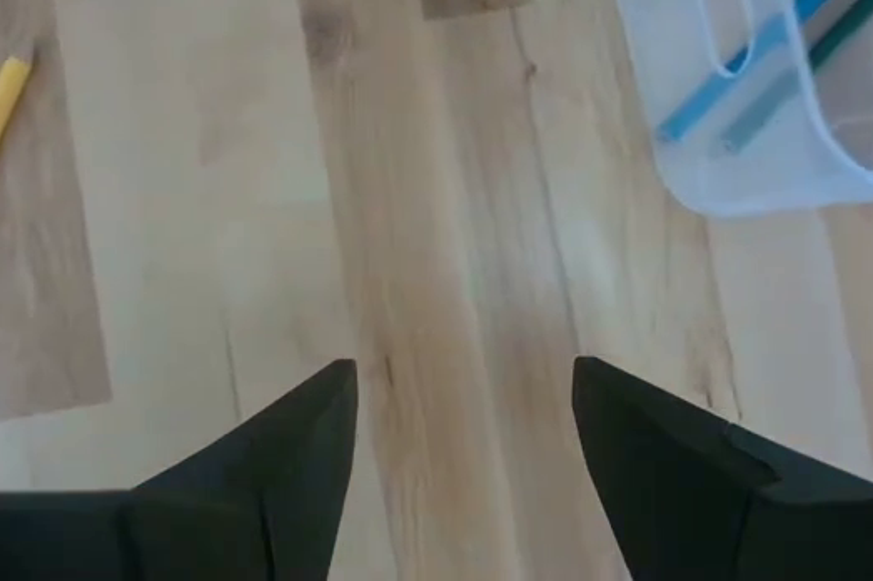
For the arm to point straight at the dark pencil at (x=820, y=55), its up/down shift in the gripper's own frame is seven centimetres up.
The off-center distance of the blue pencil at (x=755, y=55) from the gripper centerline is eleven centimetres to the right.
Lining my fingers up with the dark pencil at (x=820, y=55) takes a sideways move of fourteen centimetres to the right.
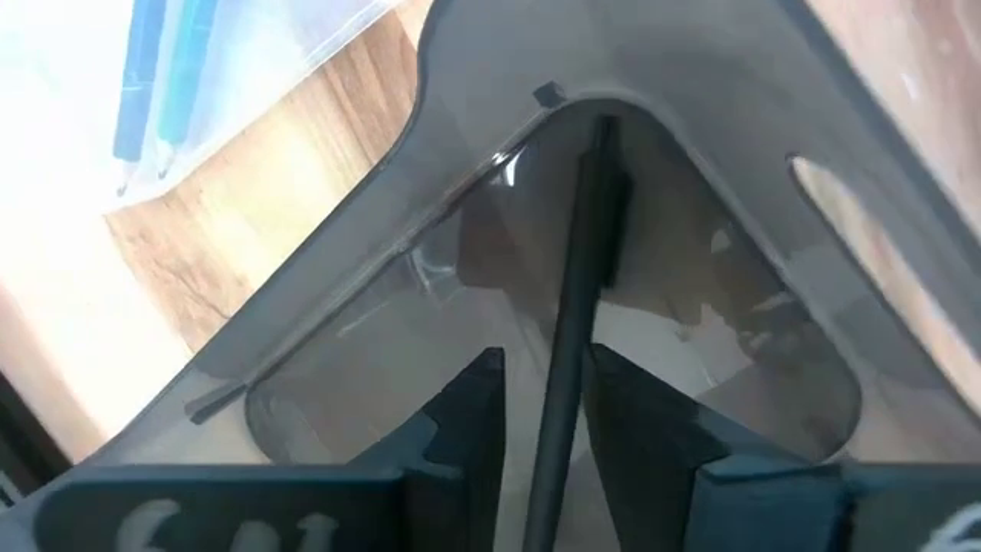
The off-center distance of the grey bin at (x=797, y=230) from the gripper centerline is six centimetres to the right.
